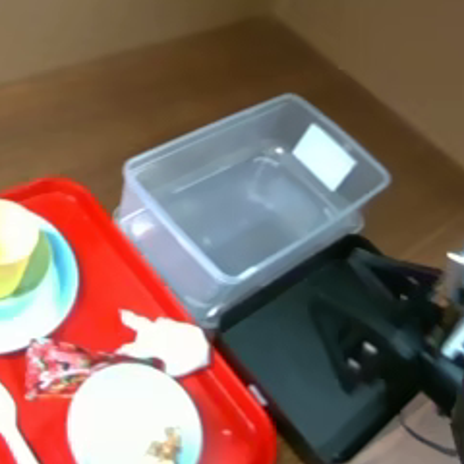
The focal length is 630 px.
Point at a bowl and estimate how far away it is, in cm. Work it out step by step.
Pixel: (134, 403)
Edge pixels: (68, 432), (202, 432)
Size in the image = 202 - 68 = 134 px
Real size ≈ 12.1 cm
Distance from the camera = focal length · real size / size in the image = 630 · 12.1 / 134 = 56.9 cm
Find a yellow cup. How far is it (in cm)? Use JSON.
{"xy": [0, 227], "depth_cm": 60.7}
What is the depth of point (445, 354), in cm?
47.1
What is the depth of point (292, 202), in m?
0.858
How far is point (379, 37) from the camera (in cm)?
103.8
